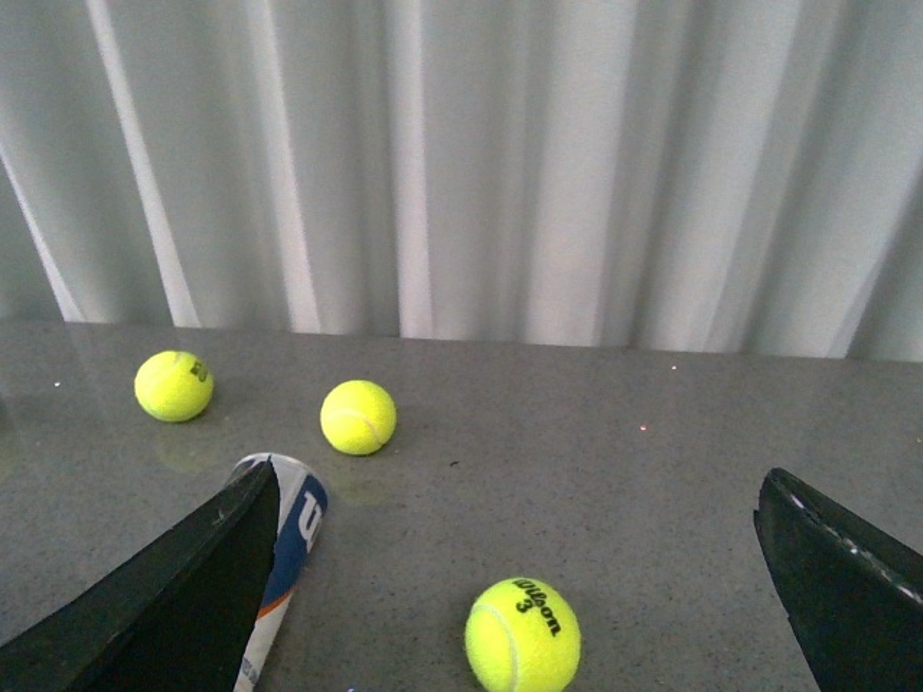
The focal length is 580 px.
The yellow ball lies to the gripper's right.
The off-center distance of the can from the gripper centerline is 12.6 cm left.
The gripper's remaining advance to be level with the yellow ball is 12.2 cm.
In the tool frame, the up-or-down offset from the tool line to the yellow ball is 22.6 cm down.
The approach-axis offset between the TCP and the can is 19.1 cm.
